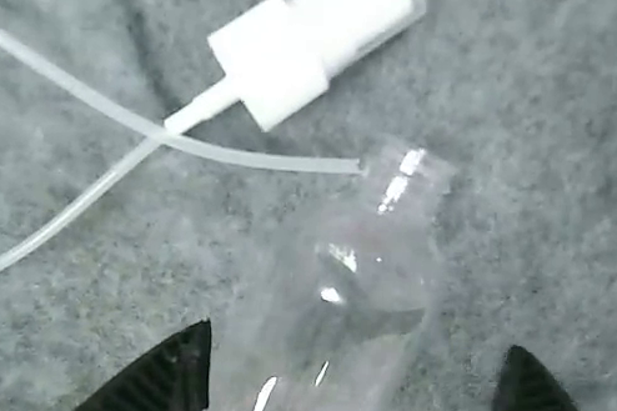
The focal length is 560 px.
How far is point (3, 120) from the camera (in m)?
0.14
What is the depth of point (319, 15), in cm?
11.4
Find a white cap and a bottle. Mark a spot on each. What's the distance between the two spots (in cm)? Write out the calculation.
White cap: at (281, 51), depth ≈ 11.4 cm
Bottle: at (315, 357), depth ≈ 16.3 cm
Offset across the image ≈ 7.2 cm
Depth offset = 16.3 - 11.4 = 4.9 cm
Straight-line distance = √(offset across the image² + depth offset²) = √(7.2² + 4.9²) = 8.7 cm
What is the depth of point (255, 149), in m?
0.14
